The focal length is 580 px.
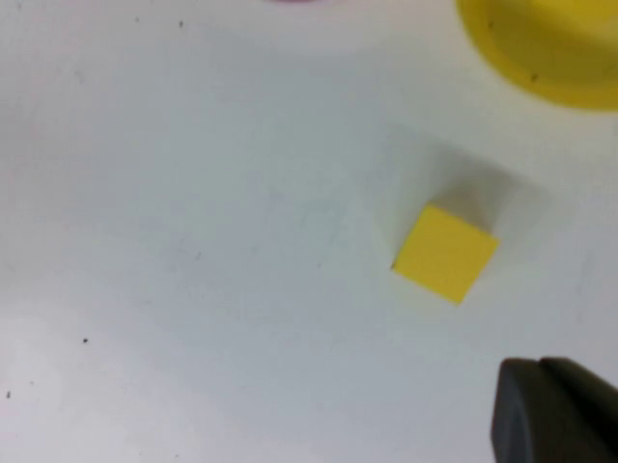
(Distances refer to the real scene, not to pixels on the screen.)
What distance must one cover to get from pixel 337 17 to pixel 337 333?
6.32 inches

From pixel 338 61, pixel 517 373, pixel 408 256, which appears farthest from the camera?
pixel 338 61

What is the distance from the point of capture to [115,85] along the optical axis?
312 millimetres

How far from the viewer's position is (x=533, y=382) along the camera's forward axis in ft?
0.33

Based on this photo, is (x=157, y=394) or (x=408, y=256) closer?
(x=408, y=256)

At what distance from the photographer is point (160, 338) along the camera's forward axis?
32.4 cm

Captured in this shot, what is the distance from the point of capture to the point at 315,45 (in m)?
0.29

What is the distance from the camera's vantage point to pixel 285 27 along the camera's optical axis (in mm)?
293

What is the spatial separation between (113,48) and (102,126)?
0.136 feet

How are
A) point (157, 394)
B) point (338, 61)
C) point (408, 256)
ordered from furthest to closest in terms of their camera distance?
1. point (157, 394)
2. point (338, 61)
3. point (408, 256)

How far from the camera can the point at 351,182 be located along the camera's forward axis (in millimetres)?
297

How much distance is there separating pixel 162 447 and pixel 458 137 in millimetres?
234

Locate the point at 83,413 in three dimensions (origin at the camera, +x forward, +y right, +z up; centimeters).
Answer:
(33.9, -12.6, -10.1)

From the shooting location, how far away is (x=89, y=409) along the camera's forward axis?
0.34m

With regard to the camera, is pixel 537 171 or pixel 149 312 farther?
pixel 149 312

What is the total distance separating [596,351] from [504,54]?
5.88 inches

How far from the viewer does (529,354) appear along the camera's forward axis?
0.29 meters

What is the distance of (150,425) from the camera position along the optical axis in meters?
0.33

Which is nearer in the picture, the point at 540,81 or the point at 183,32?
the point at 540,81

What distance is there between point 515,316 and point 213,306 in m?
0.16

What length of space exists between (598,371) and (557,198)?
0.288 ft

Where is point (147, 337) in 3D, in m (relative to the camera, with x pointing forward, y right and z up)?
(0.326, -0.086, -0.055)

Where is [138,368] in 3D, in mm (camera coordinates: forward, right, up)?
(329, -91, -74)
